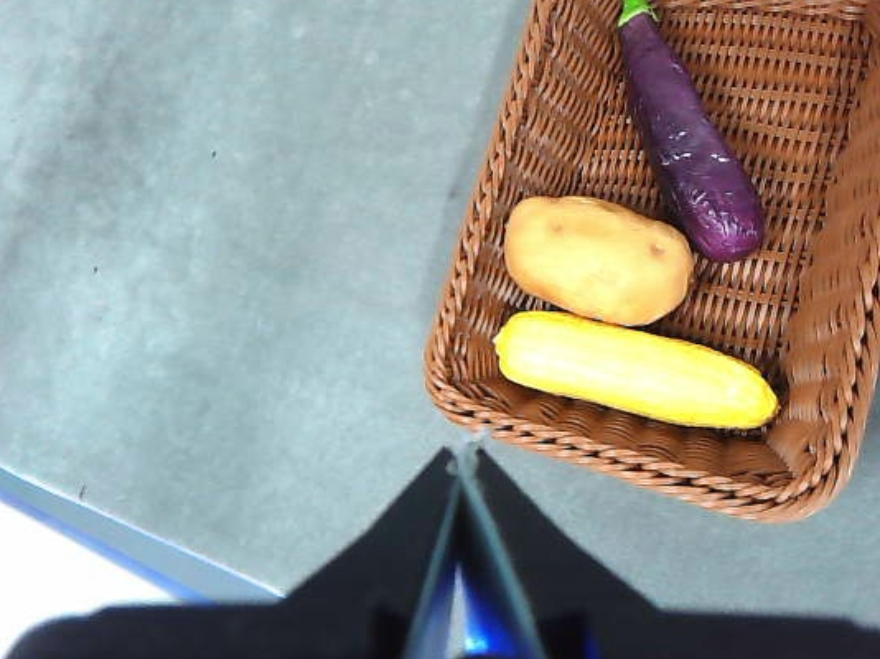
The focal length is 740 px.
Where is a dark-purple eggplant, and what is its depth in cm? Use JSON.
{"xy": [689, 130], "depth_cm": 35.7}
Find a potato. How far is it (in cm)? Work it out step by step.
Position in the image: (600, 259)
Edge pixels: (505, 234), (688, 284)
Size in pixels = √((688 − 505)² + (284 − 234)²) = 190 px
True size ≈ 9.0 cm
Distance = focal length × true size ÷ size in pixels = 740 × 9.0 ÷ 190 = 35.1 cm
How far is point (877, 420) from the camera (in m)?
0.350
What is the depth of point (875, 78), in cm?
36.1
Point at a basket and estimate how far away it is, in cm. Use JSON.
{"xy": [856, 338], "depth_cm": 29.6}
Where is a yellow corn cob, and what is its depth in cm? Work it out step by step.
Position in the image: (638, 373)
Edge pixels: (497, 337), (778, 407)
Size in pixels = √((778 − 497)² + (407 − 337)²) = 290 px
True size ≈ 13.3 cm
Distance = focal length × true size ÷ size in pixels = 740 × 13.3 ÷ 290 = 33.9 cm
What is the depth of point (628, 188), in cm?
40.8
